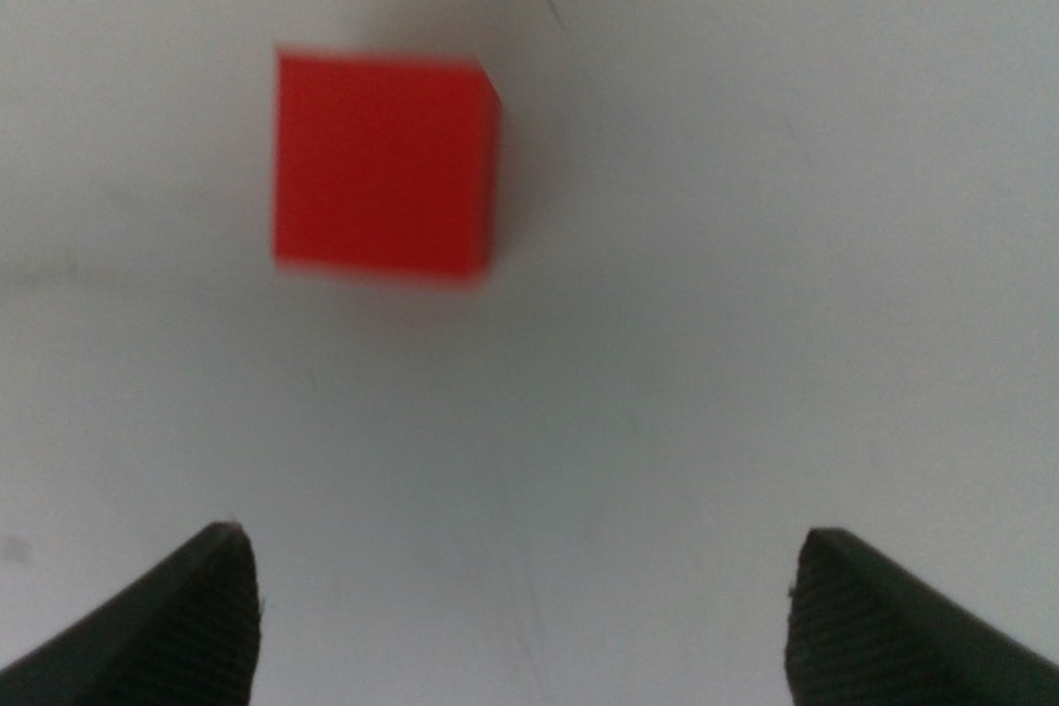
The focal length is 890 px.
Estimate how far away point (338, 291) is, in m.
0.272
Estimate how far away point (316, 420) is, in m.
0.281
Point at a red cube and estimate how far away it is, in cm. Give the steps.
Location: (385, 177)
Edge pixels: (377, 272), (391, 60)
Apparent span = sqrt((391 - 377)**2 + (272 - 60)**2) = 212 px
Actual span ~ 4.6 cm
Distance = focal length * actual span / apparent span = 890 * 4.6 / 212 = 19.3 cm
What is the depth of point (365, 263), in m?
0.202
